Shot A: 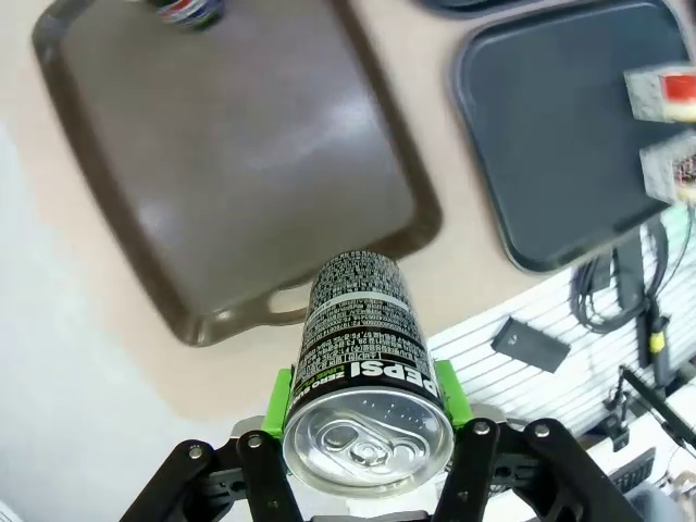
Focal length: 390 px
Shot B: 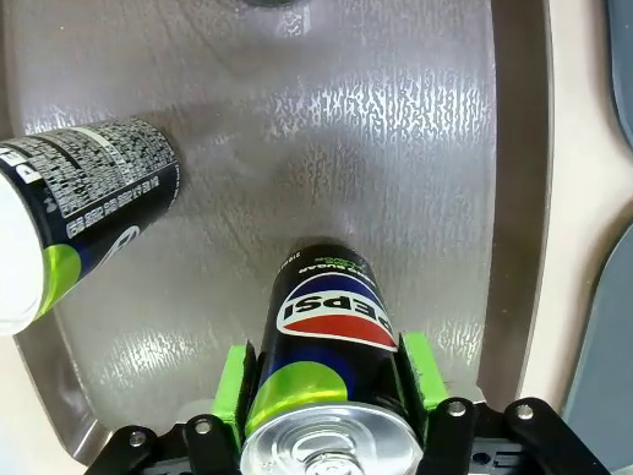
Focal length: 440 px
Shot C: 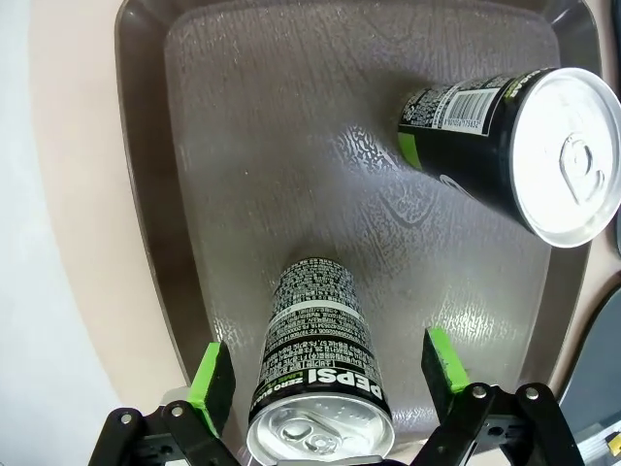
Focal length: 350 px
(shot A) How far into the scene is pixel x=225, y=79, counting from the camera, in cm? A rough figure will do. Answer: 30 cm
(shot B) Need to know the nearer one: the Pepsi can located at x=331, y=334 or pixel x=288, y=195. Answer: The Pepsi can located at x=331, y=334
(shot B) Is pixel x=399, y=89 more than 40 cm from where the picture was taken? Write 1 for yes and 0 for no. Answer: 0
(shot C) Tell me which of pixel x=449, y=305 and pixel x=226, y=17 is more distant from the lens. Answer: Pixel x=449, y=305
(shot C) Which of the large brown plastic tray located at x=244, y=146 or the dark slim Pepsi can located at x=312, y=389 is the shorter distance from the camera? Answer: The dark slim Pepsi can
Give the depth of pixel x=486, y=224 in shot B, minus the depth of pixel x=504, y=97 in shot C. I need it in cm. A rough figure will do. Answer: 14 cm
